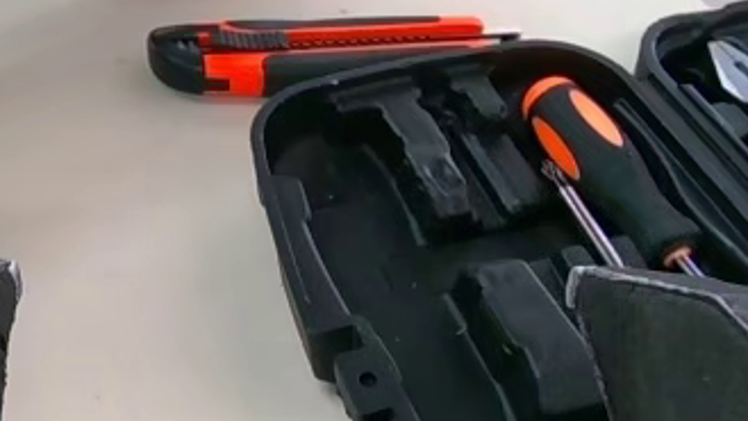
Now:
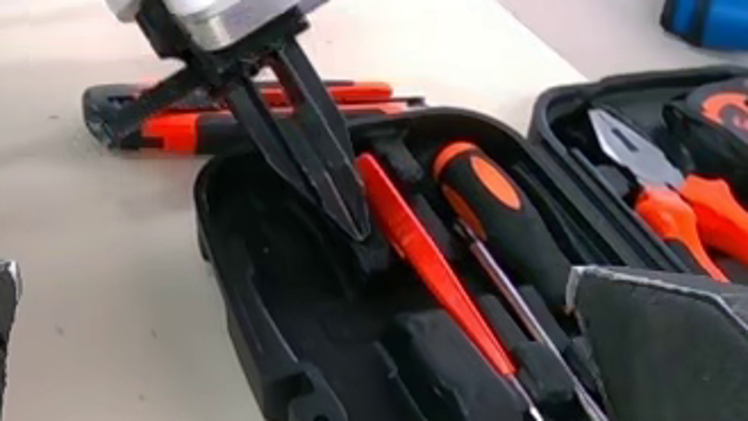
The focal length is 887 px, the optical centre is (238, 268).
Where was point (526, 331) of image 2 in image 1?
hidden
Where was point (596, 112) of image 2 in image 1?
[717, 44]
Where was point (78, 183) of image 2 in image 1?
[141, 127]
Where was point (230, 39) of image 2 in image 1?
moved
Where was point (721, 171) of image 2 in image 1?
out of view
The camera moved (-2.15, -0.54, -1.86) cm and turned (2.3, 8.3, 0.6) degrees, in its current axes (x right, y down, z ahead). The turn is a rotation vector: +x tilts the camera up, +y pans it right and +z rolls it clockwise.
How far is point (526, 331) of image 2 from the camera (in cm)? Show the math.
Same point in image 1: hidden, so can't triangulate
Depth by eye: about 28.2 cm
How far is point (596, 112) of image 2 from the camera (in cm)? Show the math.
Same point in image 1: (717, 44)
Lens distortion: too large to triangulate
Depth by eye: about 35.7 cm
